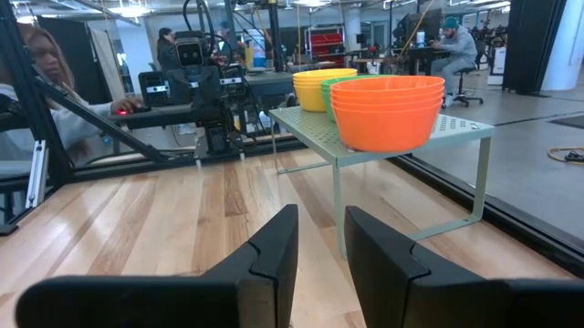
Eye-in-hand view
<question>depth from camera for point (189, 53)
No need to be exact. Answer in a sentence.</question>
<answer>The scene depth at point (189, 53) is 22 inches.</answer>
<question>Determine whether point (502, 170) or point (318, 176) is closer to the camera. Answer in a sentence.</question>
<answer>Of point (318, 176) and point (502, 170), the one nearer the lens is point (318, 176).</answer>
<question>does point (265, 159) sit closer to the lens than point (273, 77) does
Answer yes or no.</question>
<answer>Yes.</answer>
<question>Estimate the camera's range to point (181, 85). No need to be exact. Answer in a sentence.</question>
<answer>The photo places point (181, 85) at a depth of 21 inches.</answer>
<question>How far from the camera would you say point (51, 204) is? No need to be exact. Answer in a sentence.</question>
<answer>Point (51, 204) sits 23 inches from the camera.</answer>
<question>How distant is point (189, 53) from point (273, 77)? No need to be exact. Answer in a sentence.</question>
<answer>Taking depth into account, point (273, 77) and point (189, 53) are 28 inches apart.</answer>
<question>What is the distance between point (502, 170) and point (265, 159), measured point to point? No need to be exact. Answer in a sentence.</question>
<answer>The real-world distance between point (502, 170) and point (265, 159) is approximately 95 inches.</answer>
